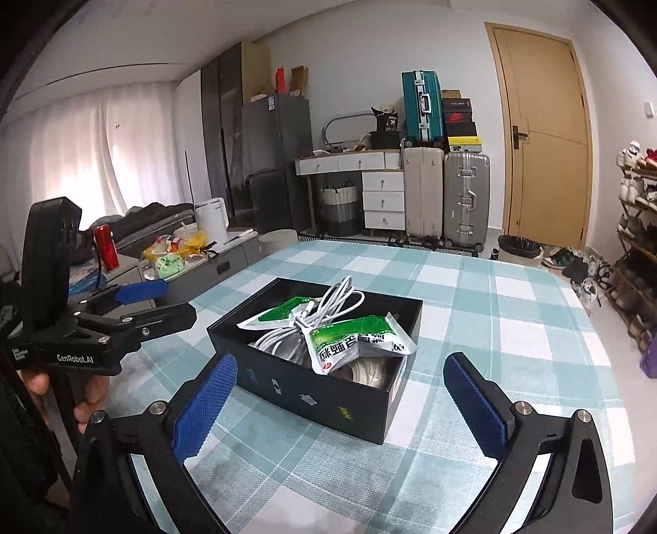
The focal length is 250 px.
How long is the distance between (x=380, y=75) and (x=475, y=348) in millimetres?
2468

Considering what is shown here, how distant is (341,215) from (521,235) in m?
1.689

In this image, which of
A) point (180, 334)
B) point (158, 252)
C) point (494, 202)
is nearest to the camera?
point (180, 334)

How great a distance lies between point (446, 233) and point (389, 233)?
1.610 ft

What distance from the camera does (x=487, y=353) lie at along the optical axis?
0.250 metres

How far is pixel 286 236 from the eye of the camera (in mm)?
1731

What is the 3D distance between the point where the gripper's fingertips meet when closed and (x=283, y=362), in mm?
63

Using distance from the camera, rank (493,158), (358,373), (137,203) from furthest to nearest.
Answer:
(137,203)
(493,158)
(358,373)

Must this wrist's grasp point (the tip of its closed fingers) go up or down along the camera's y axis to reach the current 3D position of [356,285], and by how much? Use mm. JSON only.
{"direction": "up", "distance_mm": 35}

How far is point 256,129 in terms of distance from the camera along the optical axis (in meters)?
2.020

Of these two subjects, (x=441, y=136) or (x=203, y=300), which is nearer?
(x=203, y=300)

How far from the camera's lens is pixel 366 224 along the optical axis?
2053 mm

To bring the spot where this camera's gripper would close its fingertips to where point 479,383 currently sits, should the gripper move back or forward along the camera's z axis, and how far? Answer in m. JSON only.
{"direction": "back", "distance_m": 0.051}

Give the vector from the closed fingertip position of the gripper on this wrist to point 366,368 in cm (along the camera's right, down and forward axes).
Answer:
(1.7, 2.2, 4.0)

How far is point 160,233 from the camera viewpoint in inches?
57.22

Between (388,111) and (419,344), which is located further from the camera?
(388,111)

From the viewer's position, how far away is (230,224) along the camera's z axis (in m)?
2.869

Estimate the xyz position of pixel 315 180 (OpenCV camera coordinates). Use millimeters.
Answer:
(-241, -1001, 2256)

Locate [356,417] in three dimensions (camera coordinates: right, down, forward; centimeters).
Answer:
(1.2, 9.7, 16.7)

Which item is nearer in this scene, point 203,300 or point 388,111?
point 203,300

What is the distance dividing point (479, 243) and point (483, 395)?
1.902m

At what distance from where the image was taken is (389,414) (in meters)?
0.172

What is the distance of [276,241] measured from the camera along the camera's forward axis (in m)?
1.655

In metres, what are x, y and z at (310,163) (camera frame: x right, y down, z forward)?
(-0.262, -1.053, 2.001)

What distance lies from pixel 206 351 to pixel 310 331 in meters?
0.179

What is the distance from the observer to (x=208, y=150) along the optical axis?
2.425 meters

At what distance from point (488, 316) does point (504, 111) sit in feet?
7.300
